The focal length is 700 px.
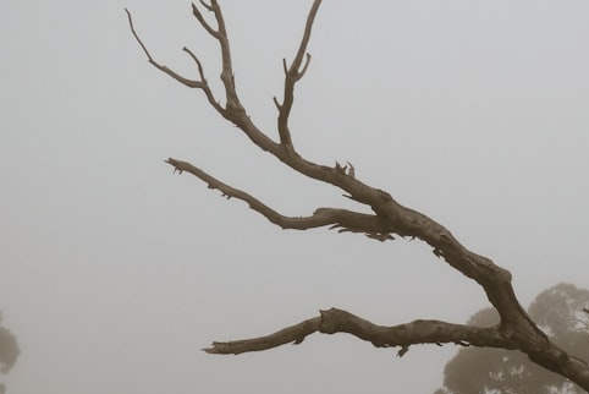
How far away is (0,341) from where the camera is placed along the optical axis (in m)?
41.8

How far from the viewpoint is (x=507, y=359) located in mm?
26203

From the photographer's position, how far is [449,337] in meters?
9.46

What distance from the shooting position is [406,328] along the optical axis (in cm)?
932

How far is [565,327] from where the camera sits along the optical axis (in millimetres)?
28336

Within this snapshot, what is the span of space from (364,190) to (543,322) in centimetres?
2200

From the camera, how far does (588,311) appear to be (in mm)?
10220

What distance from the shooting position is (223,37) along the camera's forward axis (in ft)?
32.5

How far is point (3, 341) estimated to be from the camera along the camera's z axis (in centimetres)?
4188

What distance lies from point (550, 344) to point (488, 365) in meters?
17.7

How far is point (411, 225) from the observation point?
988 centimetres

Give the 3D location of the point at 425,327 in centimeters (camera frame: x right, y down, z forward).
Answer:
(183, 181, 941)

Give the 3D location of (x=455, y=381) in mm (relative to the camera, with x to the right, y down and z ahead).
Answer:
(6443, 7369, 26839)

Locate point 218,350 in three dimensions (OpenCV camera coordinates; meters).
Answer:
(-0.90, 1.85, 8.30)
